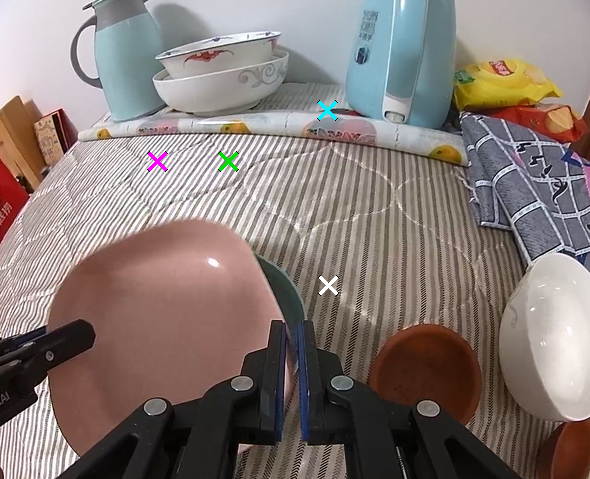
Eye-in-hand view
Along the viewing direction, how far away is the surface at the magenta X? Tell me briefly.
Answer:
Close to 30.5 centimetres.
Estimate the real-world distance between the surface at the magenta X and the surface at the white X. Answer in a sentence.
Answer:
I'd say 25.7 centimetres.
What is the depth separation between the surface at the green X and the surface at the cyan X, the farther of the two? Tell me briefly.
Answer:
Estimated 6.5 centimetres.
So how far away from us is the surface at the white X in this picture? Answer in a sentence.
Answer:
It's 19.8 centimetres away.
